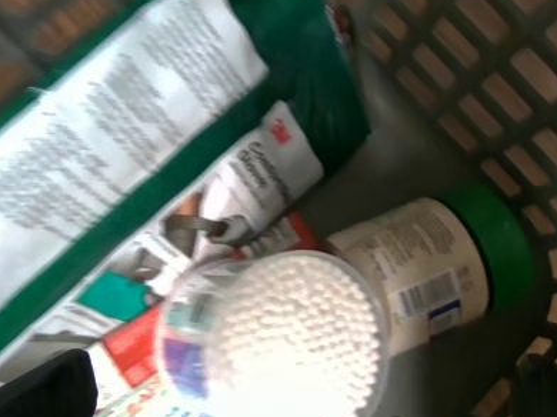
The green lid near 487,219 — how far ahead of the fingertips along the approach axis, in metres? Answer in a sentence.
The approach depth from the fingertips to the green lid near 487,219 is about 0.127 metres.

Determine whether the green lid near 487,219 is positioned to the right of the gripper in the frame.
Yep.

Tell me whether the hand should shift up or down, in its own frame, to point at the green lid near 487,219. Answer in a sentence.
For pointing at the green lid near 487,219, the required vertical shift in the gripper frame is down.

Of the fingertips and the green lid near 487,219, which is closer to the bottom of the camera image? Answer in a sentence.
The fingertips are closer to the bottom edge than the green lid near 487,219.

